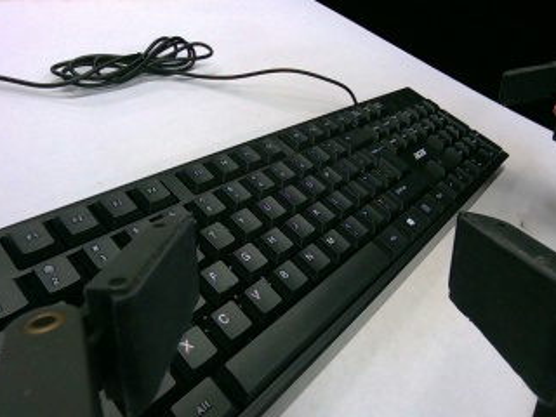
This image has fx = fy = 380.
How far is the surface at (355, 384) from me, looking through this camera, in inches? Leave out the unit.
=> 6.8
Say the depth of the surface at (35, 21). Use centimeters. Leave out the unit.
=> 33.6
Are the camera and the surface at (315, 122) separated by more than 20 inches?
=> No.
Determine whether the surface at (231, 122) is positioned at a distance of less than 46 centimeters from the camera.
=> Yes.
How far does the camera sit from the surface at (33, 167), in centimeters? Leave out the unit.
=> 21.8
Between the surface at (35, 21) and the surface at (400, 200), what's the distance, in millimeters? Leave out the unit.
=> 343
